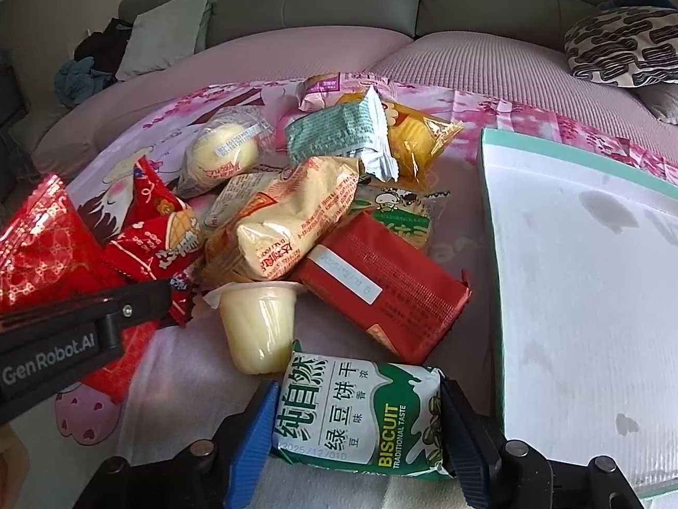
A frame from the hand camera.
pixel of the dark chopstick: not in this picture
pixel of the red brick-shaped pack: (392, 288)
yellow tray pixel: not in view
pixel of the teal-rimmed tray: (606, 308)
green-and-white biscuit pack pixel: (358, 417)
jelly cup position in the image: (257, 324)
